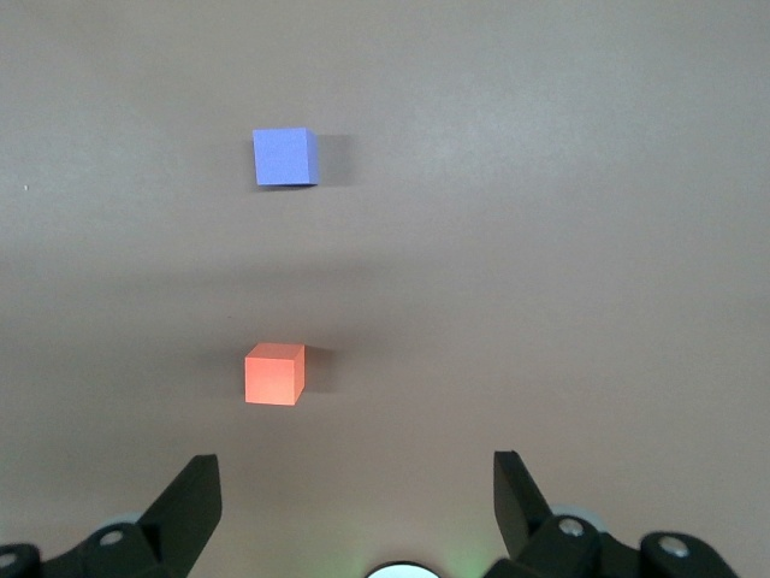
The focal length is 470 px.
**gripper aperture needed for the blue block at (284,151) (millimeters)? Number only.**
69

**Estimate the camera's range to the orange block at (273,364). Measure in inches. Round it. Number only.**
22

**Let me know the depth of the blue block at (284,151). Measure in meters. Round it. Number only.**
0.52

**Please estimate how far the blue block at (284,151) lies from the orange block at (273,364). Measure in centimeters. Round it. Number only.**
25

